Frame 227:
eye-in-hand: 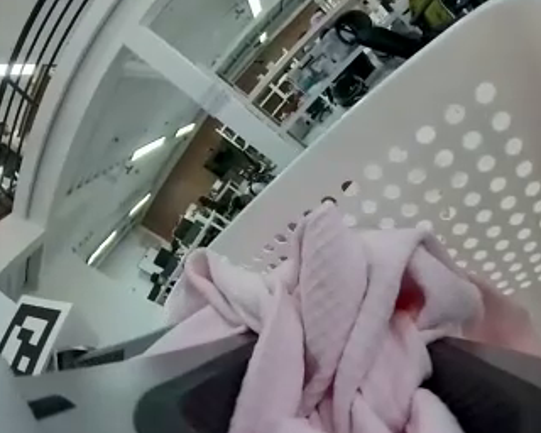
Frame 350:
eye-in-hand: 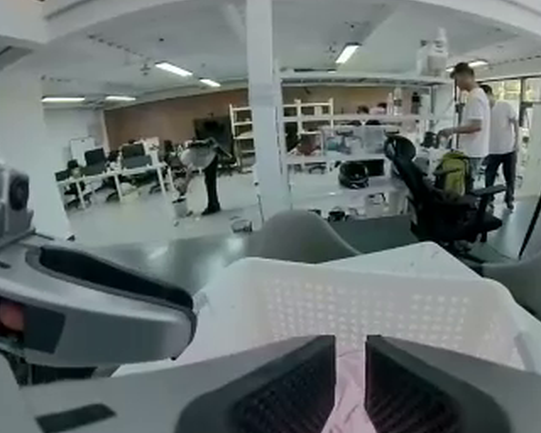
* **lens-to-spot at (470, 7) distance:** 1.7 m
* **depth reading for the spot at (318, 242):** 1.0 m
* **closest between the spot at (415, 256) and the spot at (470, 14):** the spot at (415, 256)
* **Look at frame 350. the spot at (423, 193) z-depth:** 1.4 m
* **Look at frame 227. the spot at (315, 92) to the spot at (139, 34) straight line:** 1.7 m
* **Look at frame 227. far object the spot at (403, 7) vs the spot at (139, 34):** the spot at (139, 34)
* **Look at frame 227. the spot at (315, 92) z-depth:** 2.3 m
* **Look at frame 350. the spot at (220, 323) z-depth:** 0.3 m
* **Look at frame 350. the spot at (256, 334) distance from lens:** 0.4 m
